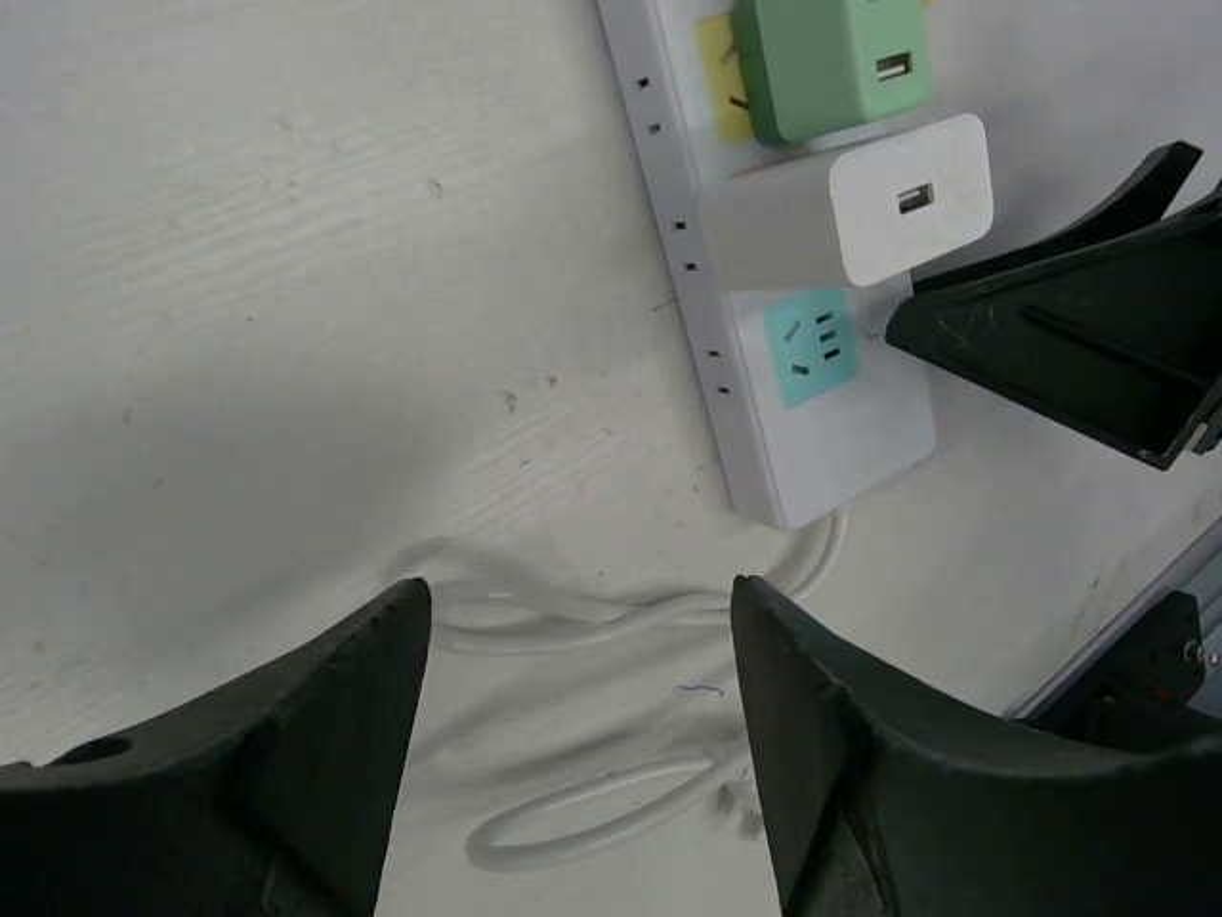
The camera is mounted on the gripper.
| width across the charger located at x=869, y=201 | 3 cm |
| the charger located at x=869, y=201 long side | 7 cm |
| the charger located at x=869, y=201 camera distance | 18 cm |
